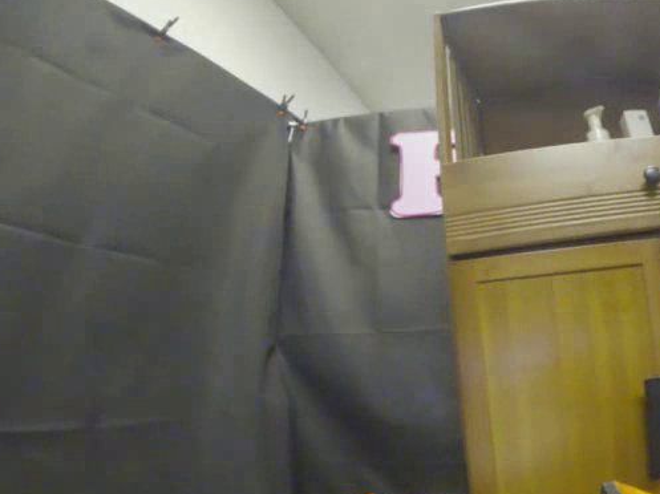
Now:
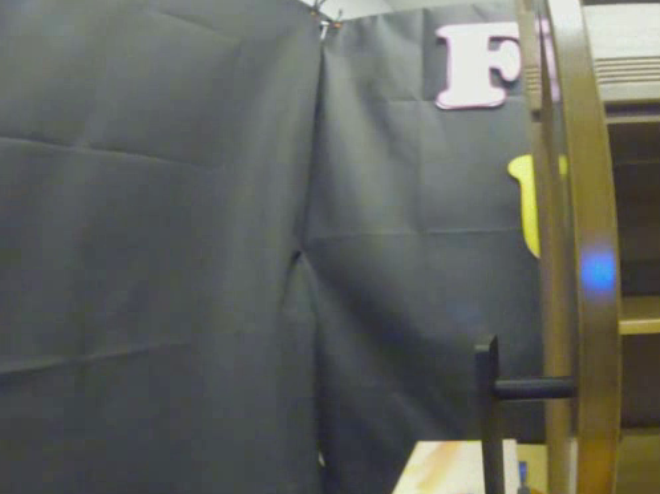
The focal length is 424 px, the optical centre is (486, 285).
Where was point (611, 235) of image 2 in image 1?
moved
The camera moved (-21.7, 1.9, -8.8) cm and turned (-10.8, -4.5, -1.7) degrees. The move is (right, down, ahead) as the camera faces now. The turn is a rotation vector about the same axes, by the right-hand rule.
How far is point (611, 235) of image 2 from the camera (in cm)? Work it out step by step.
Match in image 1: it moved, so can't triangulate
Depth ≈ 13.3 cm
